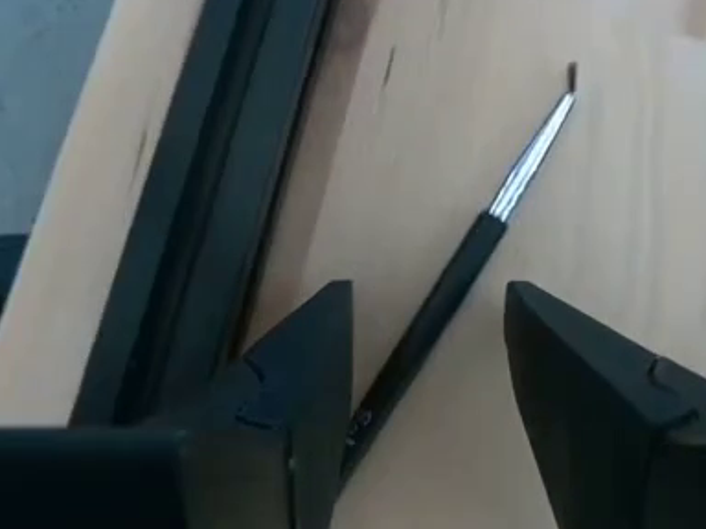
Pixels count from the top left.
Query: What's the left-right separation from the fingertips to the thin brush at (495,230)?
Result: Something like 11 mm right.
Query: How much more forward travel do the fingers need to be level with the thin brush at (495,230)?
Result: 5 mm ahead.
